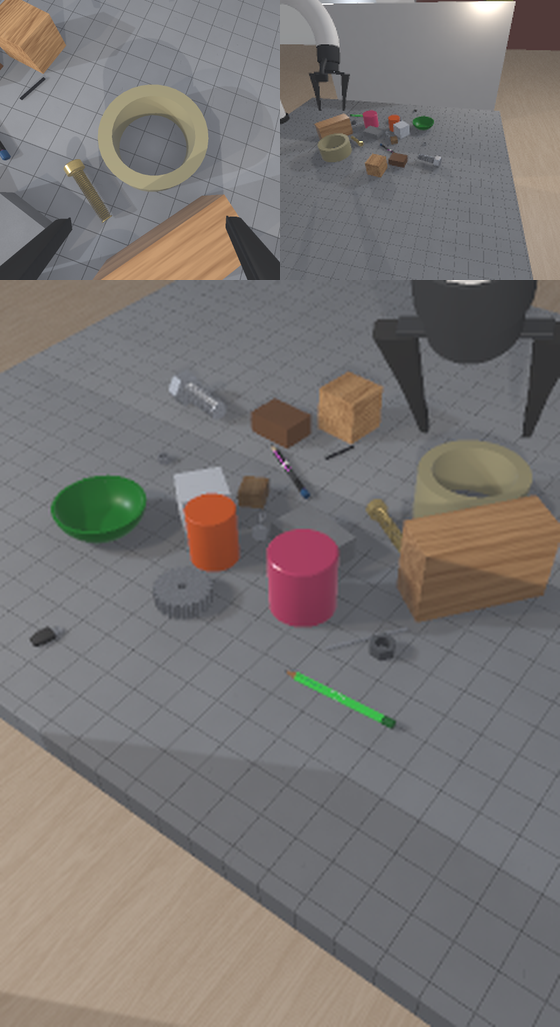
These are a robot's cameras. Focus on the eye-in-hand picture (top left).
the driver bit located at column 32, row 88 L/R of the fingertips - Left.
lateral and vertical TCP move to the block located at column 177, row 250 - 1.5 centimetres to the right / 5.0 centimetres down.
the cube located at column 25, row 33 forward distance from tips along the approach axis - 14.3 centimetres.
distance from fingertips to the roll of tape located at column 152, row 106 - 14.8 centimetres.
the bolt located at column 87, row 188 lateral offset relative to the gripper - 7.2 centimetres to the left.
